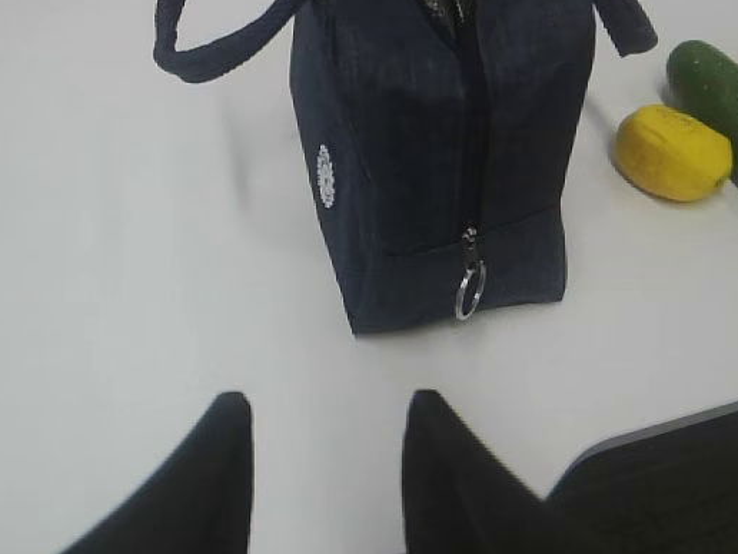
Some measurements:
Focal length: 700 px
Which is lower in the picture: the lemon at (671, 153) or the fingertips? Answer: The fingertips
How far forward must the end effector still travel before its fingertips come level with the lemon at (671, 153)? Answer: Approximately 33.8 cm
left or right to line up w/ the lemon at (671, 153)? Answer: Right
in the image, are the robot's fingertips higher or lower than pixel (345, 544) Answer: Higher
